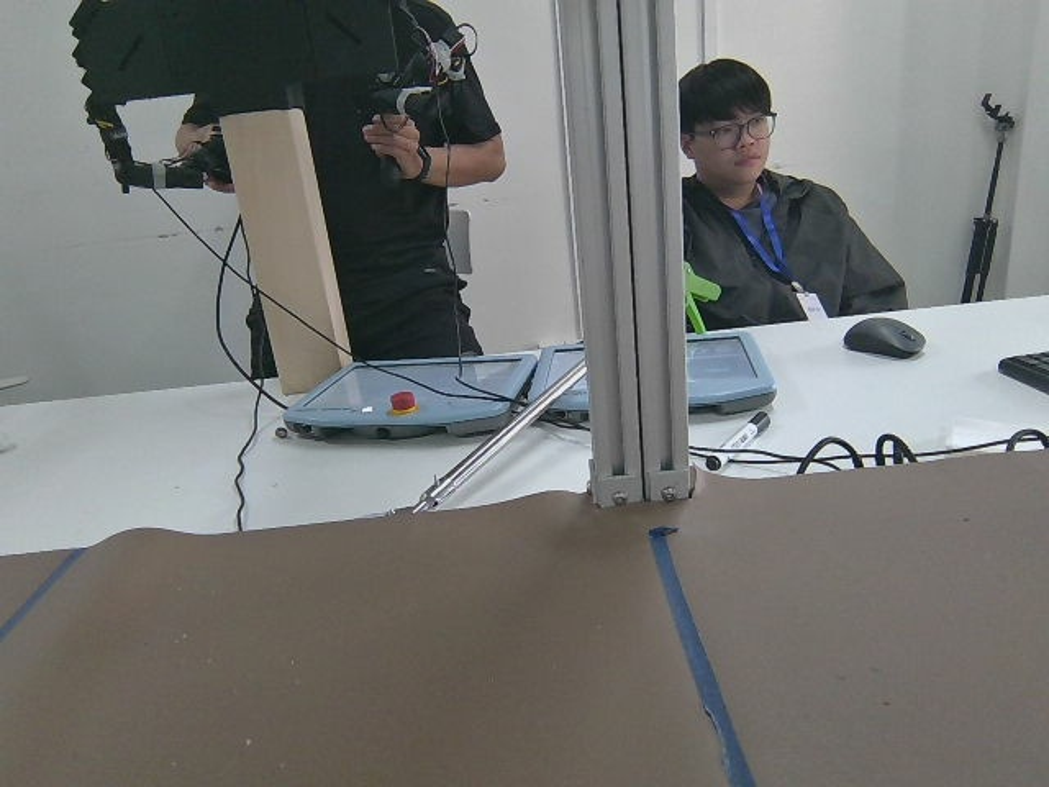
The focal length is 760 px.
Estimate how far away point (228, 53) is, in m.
0.980
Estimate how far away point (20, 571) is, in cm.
52.3
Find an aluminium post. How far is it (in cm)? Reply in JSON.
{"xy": [628, 248], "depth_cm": 44.8}
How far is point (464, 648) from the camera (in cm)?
39.8
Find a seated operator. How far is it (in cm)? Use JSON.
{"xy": [762, 213], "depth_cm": 160.6}
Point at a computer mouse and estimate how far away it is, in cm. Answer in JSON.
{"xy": [884, 338], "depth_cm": 104.6}
